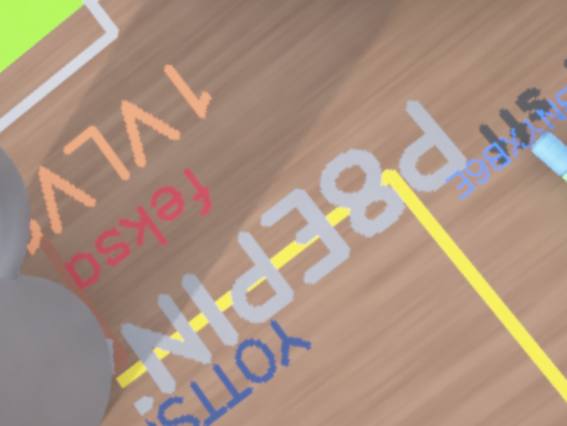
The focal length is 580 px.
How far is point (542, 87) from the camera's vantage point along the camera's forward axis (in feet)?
0.60

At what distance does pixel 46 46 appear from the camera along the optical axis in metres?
0.20

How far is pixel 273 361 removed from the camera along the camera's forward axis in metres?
0.18

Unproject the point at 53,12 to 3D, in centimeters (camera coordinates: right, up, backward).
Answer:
(-8.0, 6.9, -20.7)

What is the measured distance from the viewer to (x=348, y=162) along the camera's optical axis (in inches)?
7.30

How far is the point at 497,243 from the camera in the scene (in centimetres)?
17.6

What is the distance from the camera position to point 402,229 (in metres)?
0.18

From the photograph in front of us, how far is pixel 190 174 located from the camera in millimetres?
191

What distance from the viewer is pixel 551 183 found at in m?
0.18

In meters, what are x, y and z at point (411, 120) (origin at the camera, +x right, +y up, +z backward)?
(0.040, 0.029, -0.185)

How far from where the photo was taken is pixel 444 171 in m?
0.18

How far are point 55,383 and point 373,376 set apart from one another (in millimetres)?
91

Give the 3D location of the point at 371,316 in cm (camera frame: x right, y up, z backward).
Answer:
(2.7, -3.2, -17.7)

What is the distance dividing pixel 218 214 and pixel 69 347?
6.0 centimetres
